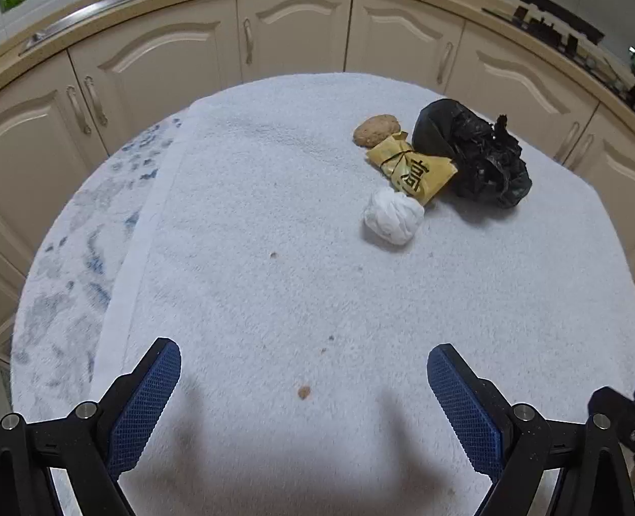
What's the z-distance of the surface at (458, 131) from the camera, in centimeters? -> 19.5 centimeters
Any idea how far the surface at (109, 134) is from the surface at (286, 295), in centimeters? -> 74.0 centimeters
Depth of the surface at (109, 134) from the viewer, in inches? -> 24.4 inches
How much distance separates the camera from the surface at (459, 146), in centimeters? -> 20.2 centimeters
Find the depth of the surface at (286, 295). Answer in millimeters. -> 189 millimeters
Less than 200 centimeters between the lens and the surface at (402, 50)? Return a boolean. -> true
